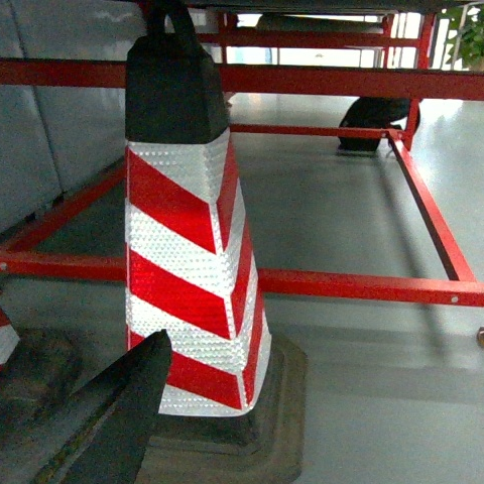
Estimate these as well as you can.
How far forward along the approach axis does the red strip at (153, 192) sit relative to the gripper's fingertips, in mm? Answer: Around 372 mm to go.
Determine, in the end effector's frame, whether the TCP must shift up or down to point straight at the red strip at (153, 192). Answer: Shift down.
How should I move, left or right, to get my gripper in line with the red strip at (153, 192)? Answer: left
